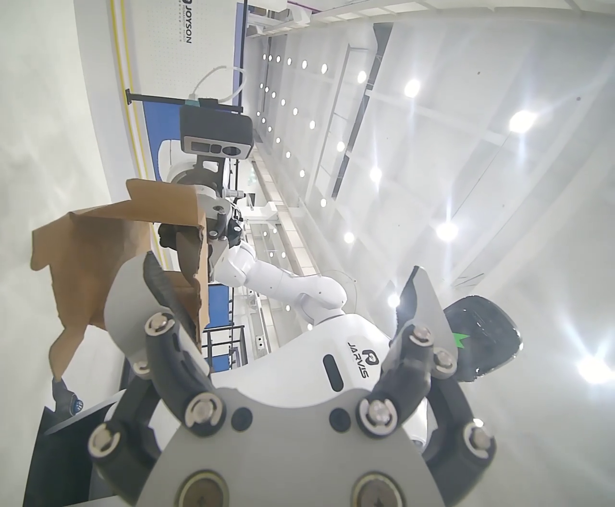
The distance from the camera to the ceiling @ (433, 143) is 13.1 ft.
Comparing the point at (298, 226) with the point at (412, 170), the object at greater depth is the point at (298, 226).
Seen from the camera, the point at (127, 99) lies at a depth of 7.2 ft.
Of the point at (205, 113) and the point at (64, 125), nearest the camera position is the point at (205, 113).
